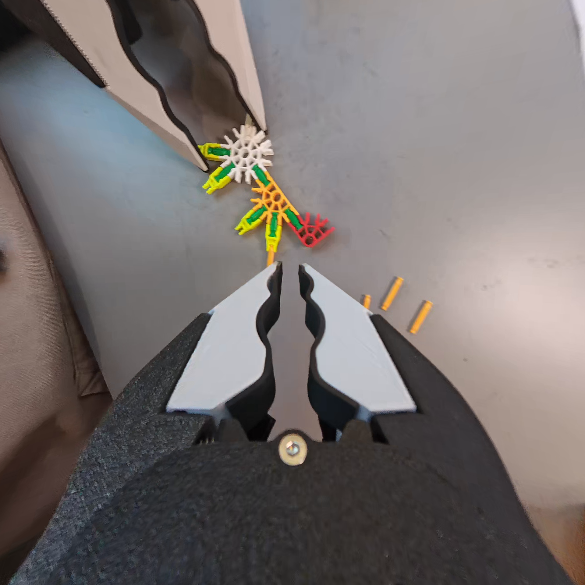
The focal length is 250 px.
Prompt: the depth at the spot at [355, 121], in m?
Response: 0.168 metres

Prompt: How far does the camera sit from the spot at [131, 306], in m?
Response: 0.203 metres

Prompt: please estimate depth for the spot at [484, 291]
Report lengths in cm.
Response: 17.1 centimetres

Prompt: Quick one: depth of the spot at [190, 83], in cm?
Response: 17.7 centimetres

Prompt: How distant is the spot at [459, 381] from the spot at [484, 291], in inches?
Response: 2.7 inches

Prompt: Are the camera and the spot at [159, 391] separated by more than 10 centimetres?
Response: no

